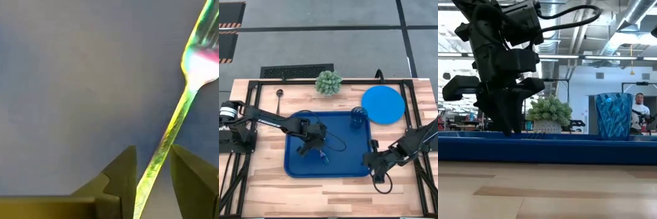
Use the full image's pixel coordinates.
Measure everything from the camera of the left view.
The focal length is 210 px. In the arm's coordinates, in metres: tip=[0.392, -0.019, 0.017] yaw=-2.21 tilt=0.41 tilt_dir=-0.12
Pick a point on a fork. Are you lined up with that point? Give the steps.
Fork: at (195, 71)
Spot straight below the gripper: (156, 149)
Offset right in the image ≈ 0.023 m
Offset up in the image ≈ 0.046 m
Image right, in the arm's axes = (cos(yaw), sin(yaw)) = (cos(-2.21), sin(-2.21)) = (-0.597, -0.803)
Image up, in the arm's axes = (-sin(yaw), cos(yaw)) = (0.803, -0.597)
Move = offset right × image right + offset up × image up = 0.023 × (-0.597, -0.803) + 0.046 × (0.803, -0.597) = (0.023, -0.046) m
New position = tip + move = (0.392, -0.019) + (0.023, -0.046) = (0.415, -0.065) m
Length of the move = √(0.023² + (-0.046)²) = 0.051 m
Lined up (within 0.02 m)? 0.051 ≥ 0.02, so no
